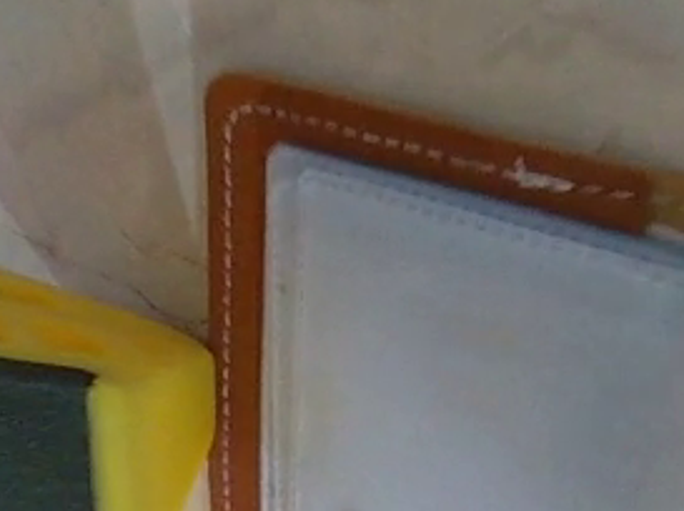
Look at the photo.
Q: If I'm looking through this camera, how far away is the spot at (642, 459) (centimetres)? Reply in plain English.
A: Seen from the camera, the spot at (642, 459) lies at a depth of 9.6 cm.
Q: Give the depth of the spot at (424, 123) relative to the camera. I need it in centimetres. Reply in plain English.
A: The distance from the camera to the spot at (424, 123) is 11.0 cm.
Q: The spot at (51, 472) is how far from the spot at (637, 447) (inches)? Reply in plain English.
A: The spot at (637, 447) and the spot at (51, 472) are 2.4 in apart.
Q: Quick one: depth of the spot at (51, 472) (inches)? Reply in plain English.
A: The distance between the lens and the spot at (51, 472) is 4.1 in.
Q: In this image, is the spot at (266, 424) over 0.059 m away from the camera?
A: Yes
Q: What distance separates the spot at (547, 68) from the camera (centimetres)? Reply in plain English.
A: In this image, the depth of the spot at (547, 68) is roughly 10.4 cm.
